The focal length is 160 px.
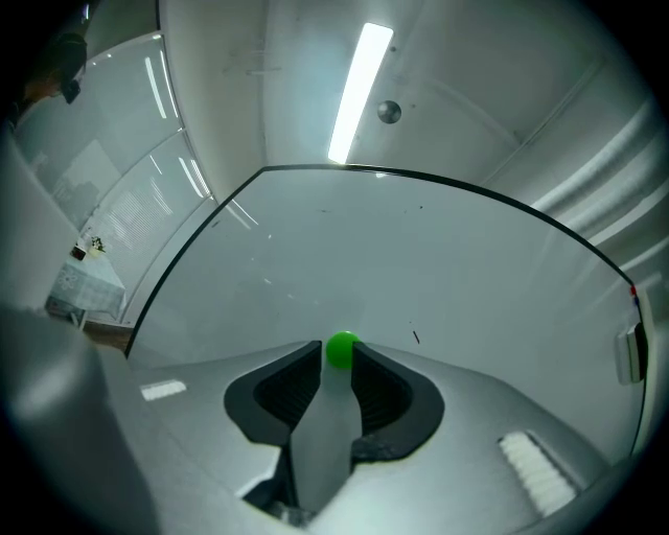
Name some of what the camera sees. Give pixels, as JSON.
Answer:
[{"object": "magnet", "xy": [341, 349]}]

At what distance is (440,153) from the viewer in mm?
1246

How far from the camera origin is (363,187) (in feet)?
0.807

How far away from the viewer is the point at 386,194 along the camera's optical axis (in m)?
0.227

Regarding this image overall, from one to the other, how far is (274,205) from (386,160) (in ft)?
6.236

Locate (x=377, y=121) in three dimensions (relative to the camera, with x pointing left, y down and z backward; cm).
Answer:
(-43.6, -150.8, -128.8)

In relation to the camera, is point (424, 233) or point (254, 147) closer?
point (424, 233)

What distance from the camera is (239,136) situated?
183.1cm

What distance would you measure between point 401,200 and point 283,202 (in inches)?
7.68

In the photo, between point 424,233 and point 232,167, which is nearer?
point 424,233

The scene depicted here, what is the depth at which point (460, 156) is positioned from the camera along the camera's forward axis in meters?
1.154

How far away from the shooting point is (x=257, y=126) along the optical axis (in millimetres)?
1985

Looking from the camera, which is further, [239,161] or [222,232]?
[239,161]

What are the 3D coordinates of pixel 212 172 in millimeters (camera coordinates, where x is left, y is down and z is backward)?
(1841, -1378, -1795)

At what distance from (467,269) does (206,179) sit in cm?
290.1

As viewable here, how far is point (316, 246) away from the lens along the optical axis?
0.630 feet

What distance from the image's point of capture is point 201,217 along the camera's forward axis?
2.007m

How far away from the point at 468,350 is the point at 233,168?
3198mm
